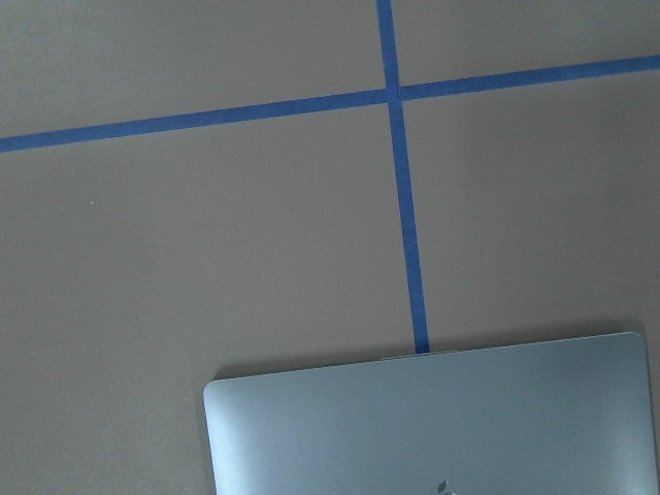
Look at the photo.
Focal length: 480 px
distance camera to the spot at <616, 448>: 12.7 in
camera range to the spot at <20, 51>: 13.2 in
lens-to-spot at <62, 250> distance: 13.3 in
estimated 3D distance, the spot at <349, 43> to the spot at <29, 321>: 11.7 in
distance from camera to the spot at <566, 165>: 12.8 in
the spot at <32, 448> z distance from camera: 13.5 in
depth at the spot at <29, 321>: 13.4 in
the spot at <349, 43> observed depth: 12.9 in
